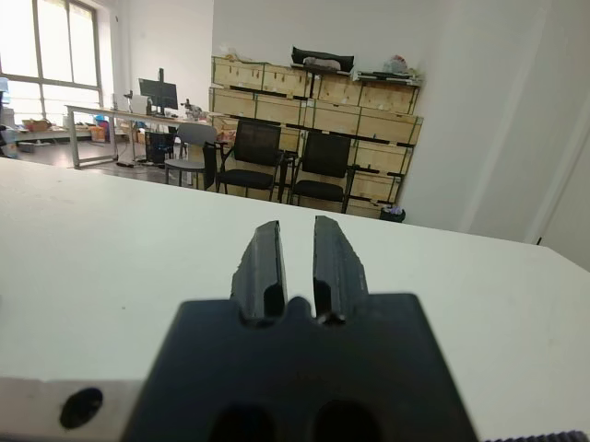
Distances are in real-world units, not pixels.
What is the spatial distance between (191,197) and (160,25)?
13.682ft

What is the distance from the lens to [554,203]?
225.4 centimetres

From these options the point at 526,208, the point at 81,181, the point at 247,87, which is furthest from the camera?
the point at 247,87

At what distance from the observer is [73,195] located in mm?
514

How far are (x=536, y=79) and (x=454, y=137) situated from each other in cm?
66.9

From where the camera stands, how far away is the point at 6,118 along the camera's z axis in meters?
2.686

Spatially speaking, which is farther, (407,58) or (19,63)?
(19,63)

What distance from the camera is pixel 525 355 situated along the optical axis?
27.1 cm

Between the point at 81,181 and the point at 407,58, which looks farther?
the point at 407,58

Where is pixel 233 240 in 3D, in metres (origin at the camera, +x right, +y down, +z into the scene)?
(-0.111, 0.007, 0.427)

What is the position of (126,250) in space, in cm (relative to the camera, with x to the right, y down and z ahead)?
(-22.9, 1.8, 35.1)

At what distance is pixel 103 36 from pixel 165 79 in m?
1.061

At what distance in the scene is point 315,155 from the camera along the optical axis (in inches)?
96.10

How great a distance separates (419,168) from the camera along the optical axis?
2.474 metres

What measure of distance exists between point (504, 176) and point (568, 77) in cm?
81.8

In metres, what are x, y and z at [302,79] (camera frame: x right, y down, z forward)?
(-0.019, -1.514, 2.640)

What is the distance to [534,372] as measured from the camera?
0.817 ft

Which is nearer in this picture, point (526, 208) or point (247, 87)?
point (526, 208)

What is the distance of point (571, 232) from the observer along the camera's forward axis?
6.868ft

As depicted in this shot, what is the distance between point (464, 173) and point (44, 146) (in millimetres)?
4729

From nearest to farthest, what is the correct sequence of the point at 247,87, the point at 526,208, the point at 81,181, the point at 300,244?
the point at 300,244 < the point at 81,181 < the point at 526,208 < the point at 247,87

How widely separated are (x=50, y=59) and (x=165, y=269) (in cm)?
487.1

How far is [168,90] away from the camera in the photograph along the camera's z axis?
10.910ft
